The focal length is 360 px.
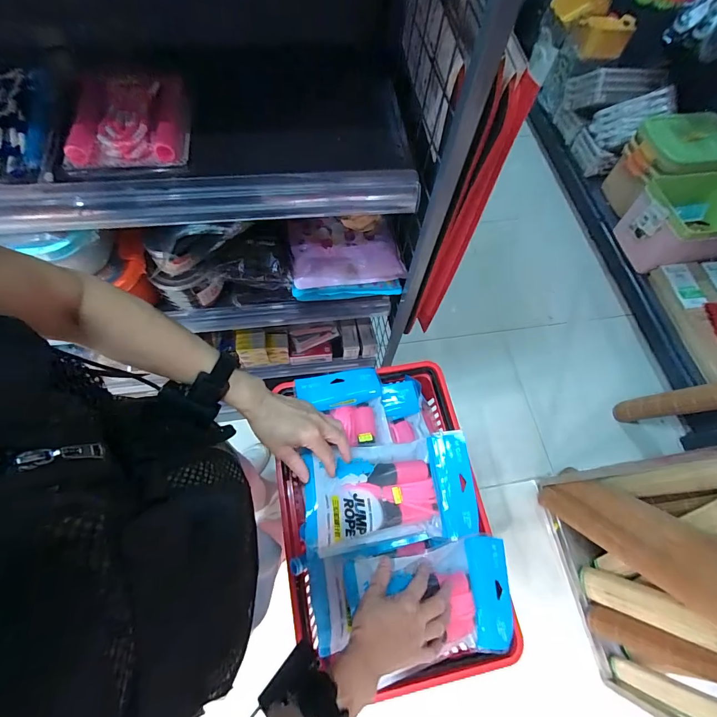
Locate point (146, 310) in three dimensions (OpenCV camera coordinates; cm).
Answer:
(-21.3, -4.8, 36.0)

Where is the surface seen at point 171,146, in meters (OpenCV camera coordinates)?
(-0.238, -0.270, 0.455)

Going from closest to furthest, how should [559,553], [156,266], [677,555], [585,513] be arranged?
[156,266] < [677,555] < [585,513] < [559,553]

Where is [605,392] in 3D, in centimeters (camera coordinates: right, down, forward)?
(101.9, 13.8, 147.6)

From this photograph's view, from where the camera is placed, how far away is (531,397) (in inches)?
63.70

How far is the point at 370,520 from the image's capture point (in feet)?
1.574

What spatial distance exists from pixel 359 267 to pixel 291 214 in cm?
20.7

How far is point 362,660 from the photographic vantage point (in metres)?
0.376

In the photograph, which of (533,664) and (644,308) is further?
(644,308)

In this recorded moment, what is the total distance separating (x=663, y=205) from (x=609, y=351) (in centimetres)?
58.7

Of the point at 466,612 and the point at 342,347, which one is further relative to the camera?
the point at 342,347

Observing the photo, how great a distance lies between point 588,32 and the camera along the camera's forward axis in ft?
5.628

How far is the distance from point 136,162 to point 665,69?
197.9cm

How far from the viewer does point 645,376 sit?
140.7cm

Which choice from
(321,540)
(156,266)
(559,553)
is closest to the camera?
(321,540)

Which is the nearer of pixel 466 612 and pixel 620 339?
pixel 466 612

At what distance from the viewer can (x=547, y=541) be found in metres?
1.262

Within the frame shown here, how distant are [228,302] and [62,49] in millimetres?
402

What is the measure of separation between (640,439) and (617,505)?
50.2cm

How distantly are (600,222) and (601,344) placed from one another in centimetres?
60.6

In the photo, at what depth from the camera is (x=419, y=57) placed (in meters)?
0.469

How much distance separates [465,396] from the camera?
5.049 ft

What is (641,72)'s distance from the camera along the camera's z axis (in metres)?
1.456
